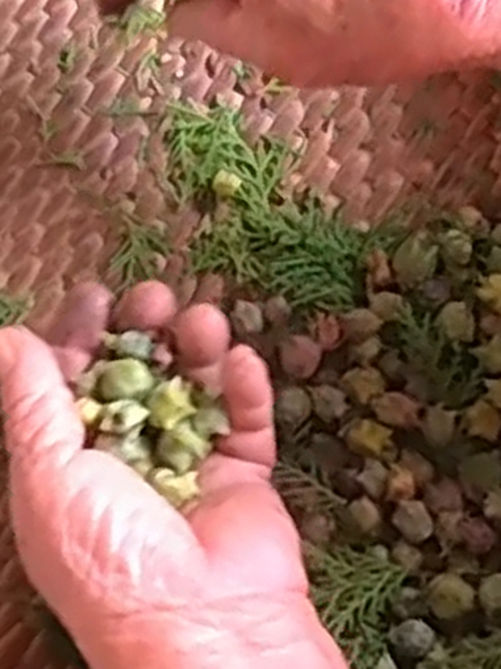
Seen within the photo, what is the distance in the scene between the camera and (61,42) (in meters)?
0.380

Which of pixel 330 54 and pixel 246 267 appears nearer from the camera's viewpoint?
pixel 330 54

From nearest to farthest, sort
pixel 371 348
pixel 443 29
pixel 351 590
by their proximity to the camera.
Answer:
pixel 443 29
pixel 351 590
pixel 371 348

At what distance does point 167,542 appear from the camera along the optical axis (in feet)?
0.909

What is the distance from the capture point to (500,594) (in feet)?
1.073

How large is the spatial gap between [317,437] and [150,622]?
4.91 inches

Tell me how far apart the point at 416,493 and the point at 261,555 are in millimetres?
89

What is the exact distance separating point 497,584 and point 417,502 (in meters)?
0.037

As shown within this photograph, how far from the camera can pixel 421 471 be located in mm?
360

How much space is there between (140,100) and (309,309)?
0.102 m

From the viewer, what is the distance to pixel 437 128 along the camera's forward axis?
1.281 ft

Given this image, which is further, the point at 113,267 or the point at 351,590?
the point at 113,267

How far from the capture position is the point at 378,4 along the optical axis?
10.08 inches

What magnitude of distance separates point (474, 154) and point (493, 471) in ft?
0.408

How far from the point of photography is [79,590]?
273 mm

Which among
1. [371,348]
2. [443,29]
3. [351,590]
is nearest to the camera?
[443,29]

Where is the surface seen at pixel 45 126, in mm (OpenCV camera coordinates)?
(-77, -78, 379)

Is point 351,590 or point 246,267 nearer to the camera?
point 351,590

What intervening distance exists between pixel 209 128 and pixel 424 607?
7.38 inches

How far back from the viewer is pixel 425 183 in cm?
38.9

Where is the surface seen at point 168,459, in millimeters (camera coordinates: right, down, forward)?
(-25, 38, 317)

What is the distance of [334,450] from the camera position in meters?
0.371

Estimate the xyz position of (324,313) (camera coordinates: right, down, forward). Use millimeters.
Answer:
(28, -8, 381)
